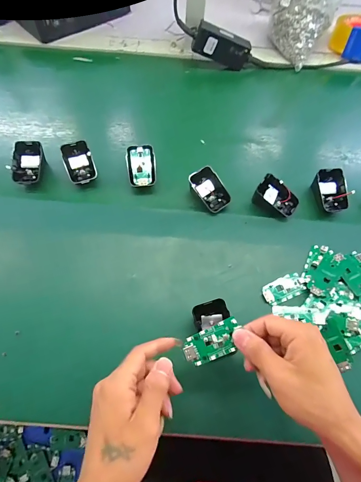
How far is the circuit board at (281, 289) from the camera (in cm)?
41.6
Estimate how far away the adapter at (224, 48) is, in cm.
60.8
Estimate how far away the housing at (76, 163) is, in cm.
48.5
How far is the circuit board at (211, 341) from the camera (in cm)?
30.6
